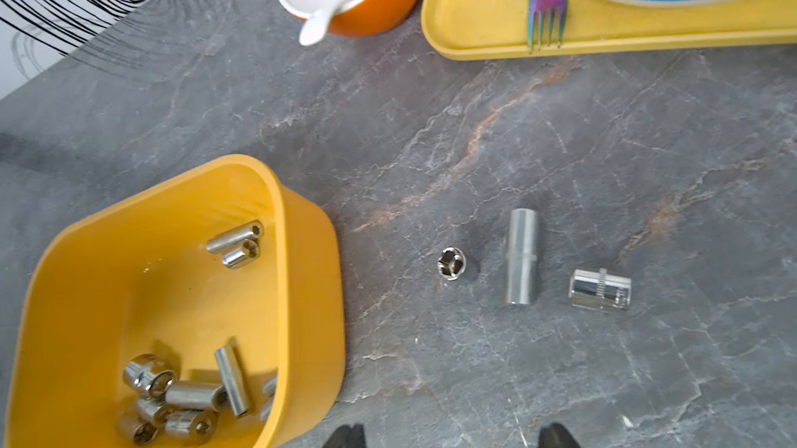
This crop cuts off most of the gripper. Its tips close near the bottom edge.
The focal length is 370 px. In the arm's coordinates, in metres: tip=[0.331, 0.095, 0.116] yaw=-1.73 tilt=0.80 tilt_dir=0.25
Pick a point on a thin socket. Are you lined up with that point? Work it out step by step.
Thin socket: at (521, 249)
Going straight down, the gripper lands at: (531, 390)
Error right in the image ≈ 0.000 m
Error up in the image ≈ 0.068 m
Image right, in the arm's axes = (cos(yaw), sin(yaw)) = (cos(-1.73), sin(-1.73)) = (-0.159, -0.987)
Image up, in the arm's axes = (-sin(yaw), cos(yaw)) = (0.987, -0.159)
Move = error right × image right + error up × image up = 0.000 × (-0.159, -0.987) + 0.068 × (0.987, -0.159) = (0.067, -0.011) m
Goal = tip + move = (0.331, 0.095) + (0.067, -0.011) = (0.398, 0.084) m
Distance to move = √(0.067² + (-0.011)²) = 0.068 m
Lined up (within 0.02 m)? 0.068 ≥ 0.02, so no
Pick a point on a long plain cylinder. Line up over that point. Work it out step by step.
Long plain cylinder: at (187, 393)
Going straight down, the gripper lands at: (531, 390)
Error right in the image ≈ -0.234 m
Error up in the image ≈ -0.012 m
Image right, in the arm's axes = (cos(yaw), sin(yaw)) = (cos(-1.73), sin(-1.73)) = (-0.159, -0.987)
Image up, in the arm's axes = (-sin(yaw), cos(yaw)) = (0.987, -0.159)
Move = error right × image right + error up × image up = -0.234 × (-0.159, -0.987) + (-0.012) × (0.987, -0.159) = (0.025, 0.233) m
Goal = tip + move = (0.331, 0.095) + (0.025, 0.233) = (0.356, 0.328) m
Distance to move = √(0.025² + 0.233²) = 0.234 m
Lined up already (within 0.02 m)? 0.234 ≥ 0.02, so no
